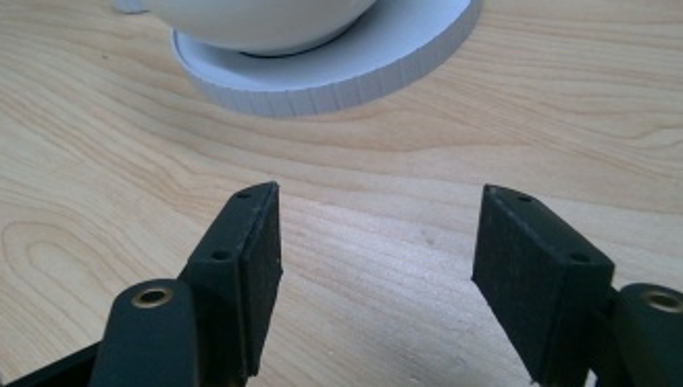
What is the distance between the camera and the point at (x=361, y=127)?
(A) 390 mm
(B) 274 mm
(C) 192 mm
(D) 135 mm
C
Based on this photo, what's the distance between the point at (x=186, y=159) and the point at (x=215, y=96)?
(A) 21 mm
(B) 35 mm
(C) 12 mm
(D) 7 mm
B
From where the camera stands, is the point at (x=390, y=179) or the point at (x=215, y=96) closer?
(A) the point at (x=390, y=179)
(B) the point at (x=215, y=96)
A
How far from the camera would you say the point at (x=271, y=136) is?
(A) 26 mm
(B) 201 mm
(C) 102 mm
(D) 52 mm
B
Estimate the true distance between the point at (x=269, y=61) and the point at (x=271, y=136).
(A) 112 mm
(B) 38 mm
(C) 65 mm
B
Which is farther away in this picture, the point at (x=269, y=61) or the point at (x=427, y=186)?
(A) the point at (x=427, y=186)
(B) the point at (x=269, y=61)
B
